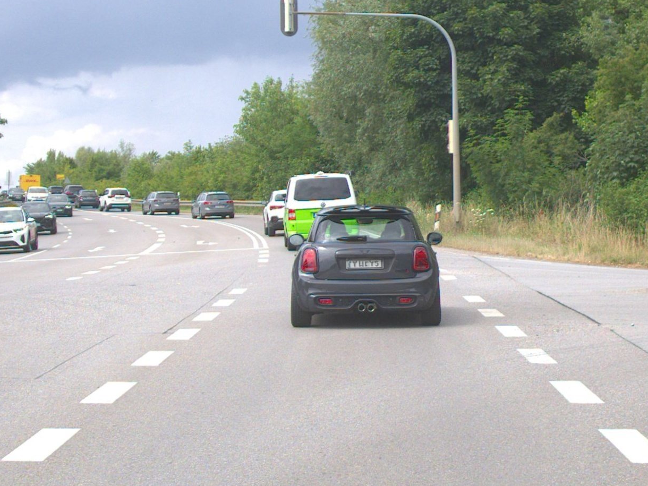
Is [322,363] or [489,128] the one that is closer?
[322,363]

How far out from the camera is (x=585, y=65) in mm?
59883

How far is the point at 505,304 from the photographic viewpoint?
25087 millimetres

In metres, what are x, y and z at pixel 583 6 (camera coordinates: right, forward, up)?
(8.46, 59.16, 7.66)

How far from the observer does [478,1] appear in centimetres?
5888

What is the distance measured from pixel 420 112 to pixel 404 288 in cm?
4086

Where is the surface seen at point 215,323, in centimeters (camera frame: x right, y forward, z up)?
(-132, 2217, -97)

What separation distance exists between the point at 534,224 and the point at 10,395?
3226 cm

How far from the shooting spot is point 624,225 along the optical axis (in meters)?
39.8

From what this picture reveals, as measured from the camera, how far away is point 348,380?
15.3 meters

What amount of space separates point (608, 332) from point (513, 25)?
39036mm

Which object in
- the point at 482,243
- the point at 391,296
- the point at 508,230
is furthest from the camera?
the point at 508,230

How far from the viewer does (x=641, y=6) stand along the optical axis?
58780 mm

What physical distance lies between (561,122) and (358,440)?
1622 inches

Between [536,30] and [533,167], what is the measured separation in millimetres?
12631

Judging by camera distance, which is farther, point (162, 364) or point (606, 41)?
point (606, 41)

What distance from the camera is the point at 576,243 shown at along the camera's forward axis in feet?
141

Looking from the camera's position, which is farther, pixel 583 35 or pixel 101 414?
pixel 583 35

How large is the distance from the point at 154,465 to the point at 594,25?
52415mm

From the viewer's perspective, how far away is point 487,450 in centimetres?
1119

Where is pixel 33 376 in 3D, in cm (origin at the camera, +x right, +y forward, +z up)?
(-252, 1582, -115)

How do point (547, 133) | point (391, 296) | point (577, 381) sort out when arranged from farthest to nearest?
1. point (547, 133)
2. point (391, 296)
3. point (577, 381)

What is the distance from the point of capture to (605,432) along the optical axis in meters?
12.0
